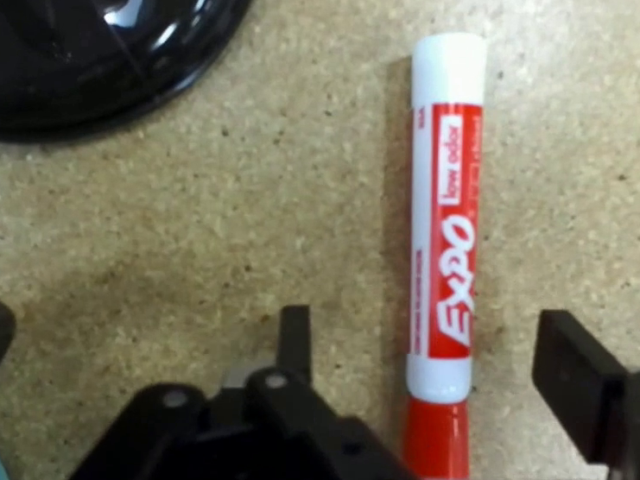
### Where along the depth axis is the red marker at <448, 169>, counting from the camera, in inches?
That's 6.4 in.

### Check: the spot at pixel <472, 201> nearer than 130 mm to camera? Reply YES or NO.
NO

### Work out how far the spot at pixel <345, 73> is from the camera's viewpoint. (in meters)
The camera is 0.174 m from the spot at pixel <345, 73>.

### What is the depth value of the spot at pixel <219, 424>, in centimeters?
11.5 cm or so.

